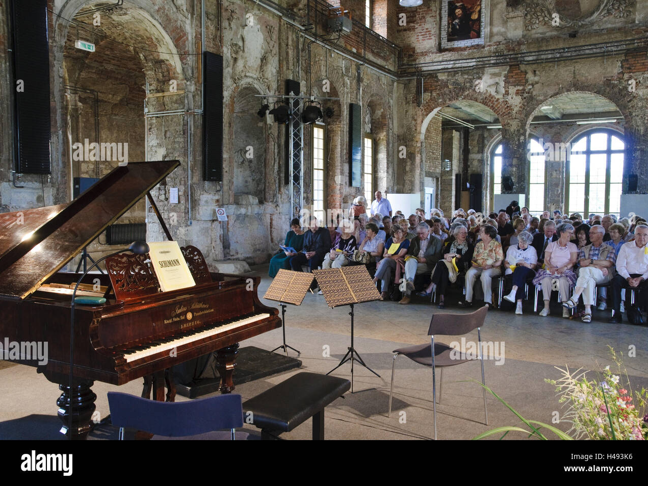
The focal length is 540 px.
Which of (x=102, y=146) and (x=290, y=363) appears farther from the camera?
(x=102, y=146)

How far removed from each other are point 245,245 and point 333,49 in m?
5.78

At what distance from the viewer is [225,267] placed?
9.69 m

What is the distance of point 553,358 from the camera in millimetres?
5110

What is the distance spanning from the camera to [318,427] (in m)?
2.98

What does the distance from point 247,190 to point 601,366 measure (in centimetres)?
829

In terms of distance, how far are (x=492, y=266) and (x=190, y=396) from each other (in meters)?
4.50

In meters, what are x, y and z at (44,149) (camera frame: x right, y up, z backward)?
(-3.33, 1.12, -6.45)

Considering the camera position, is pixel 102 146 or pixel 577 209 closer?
pixel 102 146

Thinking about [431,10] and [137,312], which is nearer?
[137,312]

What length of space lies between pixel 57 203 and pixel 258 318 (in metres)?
4.32

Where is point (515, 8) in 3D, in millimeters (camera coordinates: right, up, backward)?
(5340, 6519, -15019)

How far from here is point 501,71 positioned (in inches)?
603

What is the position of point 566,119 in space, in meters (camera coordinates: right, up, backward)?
(9.84, 5.01, -21.90)

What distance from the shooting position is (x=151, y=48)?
9.01 meters

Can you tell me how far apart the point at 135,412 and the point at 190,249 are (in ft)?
6.03

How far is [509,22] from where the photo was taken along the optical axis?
15.2 m

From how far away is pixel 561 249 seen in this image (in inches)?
274

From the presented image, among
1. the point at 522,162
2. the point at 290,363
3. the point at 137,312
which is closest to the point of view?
the point at 137,312

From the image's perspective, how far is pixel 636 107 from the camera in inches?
547

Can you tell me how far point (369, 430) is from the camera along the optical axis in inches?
141

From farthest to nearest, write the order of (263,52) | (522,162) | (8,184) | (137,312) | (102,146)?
(522,162), (102,146), (263,52), (8,184), (137,312)
